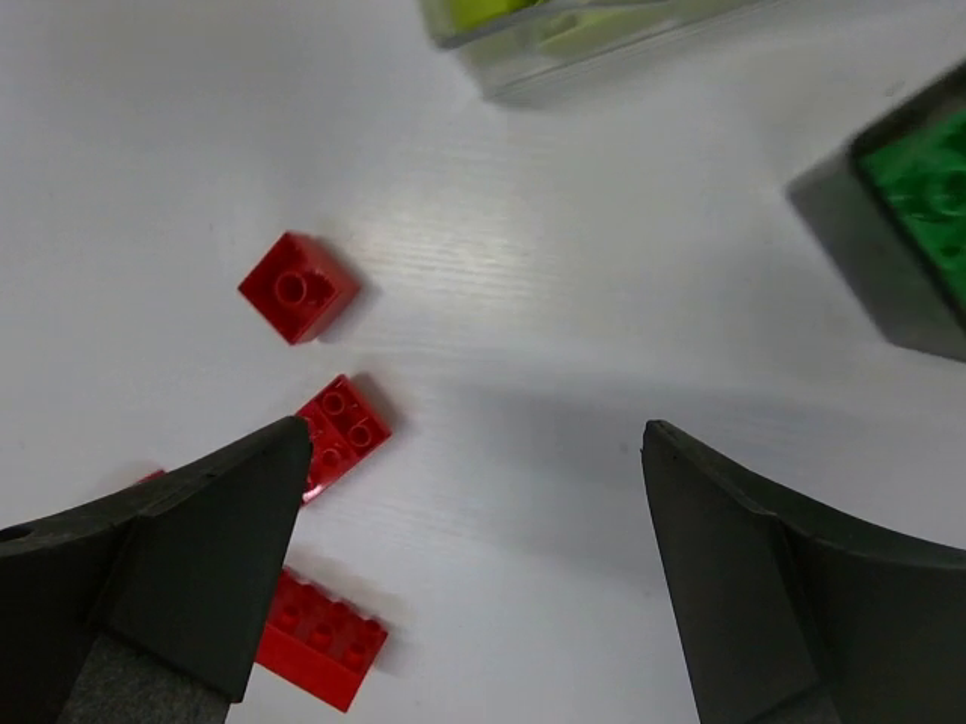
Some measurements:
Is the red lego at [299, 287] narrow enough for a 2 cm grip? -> nope
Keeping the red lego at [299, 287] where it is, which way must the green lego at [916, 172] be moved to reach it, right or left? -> left
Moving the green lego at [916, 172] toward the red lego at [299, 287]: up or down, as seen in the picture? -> down
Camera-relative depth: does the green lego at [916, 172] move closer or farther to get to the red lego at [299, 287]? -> farther
